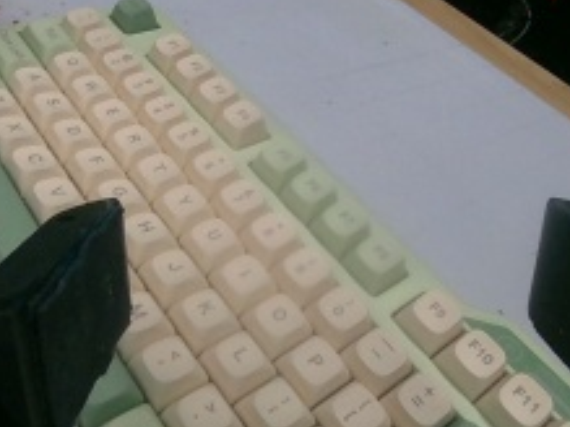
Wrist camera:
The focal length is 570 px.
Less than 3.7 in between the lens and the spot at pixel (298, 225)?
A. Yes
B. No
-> B
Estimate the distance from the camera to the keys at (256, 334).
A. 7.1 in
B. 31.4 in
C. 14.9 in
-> A
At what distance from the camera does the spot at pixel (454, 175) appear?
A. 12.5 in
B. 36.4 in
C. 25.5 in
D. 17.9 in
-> A
